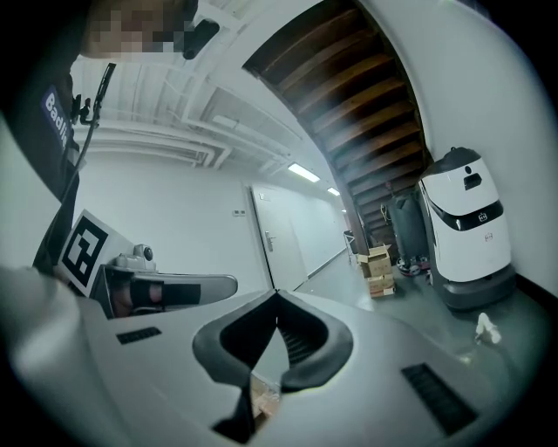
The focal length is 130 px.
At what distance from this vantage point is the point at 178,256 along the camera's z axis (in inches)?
46.88

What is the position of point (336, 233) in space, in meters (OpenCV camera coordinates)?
(2.276, 0.310, 4.848)

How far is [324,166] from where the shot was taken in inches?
125.18

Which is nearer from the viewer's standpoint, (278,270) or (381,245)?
(278,270)

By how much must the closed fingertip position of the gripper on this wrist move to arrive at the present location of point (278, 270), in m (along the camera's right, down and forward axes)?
(0.011, 0.680, 1.988)

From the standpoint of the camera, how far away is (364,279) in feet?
5.68

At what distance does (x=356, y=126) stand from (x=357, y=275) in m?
2.24

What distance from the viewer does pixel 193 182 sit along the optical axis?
151.8 cm

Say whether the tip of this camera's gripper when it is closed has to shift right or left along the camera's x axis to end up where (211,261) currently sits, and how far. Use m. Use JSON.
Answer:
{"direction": "left", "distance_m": 0.789}

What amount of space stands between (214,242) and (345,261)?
10.796 feet

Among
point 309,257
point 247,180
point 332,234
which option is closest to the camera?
point 247,180

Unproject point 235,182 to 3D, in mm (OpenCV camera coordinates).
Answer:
(-694, -697, 2036)

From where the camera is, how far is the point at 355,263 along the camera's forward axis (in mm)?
2837

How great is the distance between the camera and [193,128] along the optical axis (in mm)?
1221

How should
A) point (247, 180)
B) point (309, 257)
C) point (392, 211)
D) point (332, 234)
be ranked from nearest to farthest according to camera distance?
point (392, 211) < point (247, 180) < point (309, 257) < point (332, 234)

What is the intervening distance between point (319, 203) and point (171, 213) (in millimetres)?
4086

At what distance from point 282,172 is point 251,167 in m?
0.90

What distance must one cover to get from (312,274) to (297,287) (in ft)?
2.15

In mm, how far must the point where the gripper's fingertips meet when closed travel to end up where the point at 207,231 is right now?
1647

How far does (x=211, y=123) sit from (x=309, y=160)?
7.156 ft

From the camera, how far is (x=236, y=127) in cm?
134.2

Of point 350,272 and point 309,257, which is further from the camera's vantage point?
point 309,257

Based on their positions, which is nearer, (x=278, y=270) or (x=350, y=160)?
(x=350, y=160)

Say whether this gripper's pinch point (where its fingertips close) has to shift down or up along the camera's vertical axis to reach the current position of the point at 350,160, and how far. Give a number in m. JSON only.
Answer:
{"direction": "up", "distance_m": 0.880}

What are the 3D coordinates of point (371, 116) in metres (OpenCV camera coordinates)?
(1.026, -1.196, 1.011)

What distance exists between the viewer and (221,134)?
4.986 ft

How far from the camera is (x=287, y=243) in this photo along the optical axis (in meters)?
2.46
